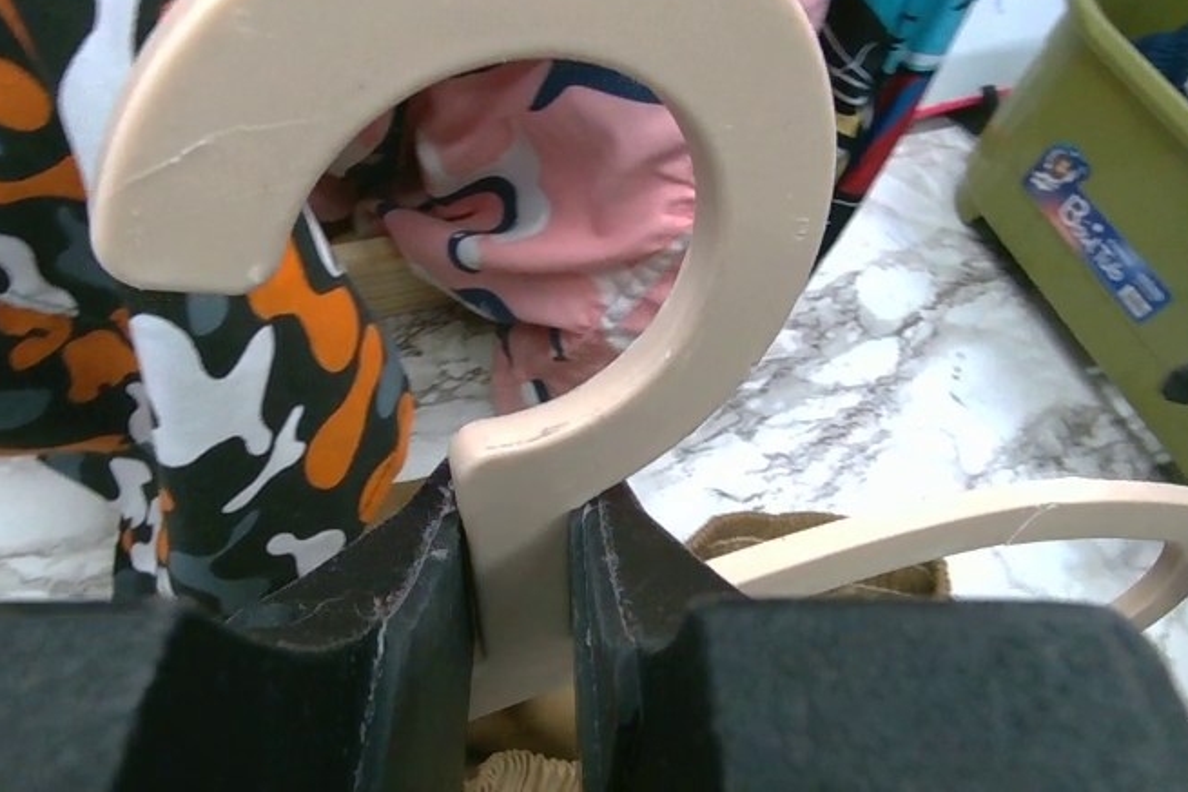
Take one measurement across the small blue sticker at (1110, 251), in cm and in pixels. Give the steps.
Real span ≈ 11.9 cm
Endpoints: (1042, 156), (1156, 313)
Span in the image = √((1156 − 1042)² + (313 − 156)²) = 194 px
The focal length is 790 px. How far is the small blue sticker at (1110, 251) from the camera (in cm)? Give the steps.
Depth = focal length × real span / span in the image = 790 × 11.9 / 194 = 48.5 cm
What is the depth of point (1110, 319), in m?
0.483
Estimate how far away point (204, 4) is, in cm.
6.5
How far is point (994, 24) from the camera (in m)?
0.619
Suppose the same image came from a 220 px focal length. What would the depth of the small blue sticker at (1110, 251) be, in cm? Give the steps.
Depth = focal length × real span / span in the image = 220 × 11.9 / 194 = 13.5 cm
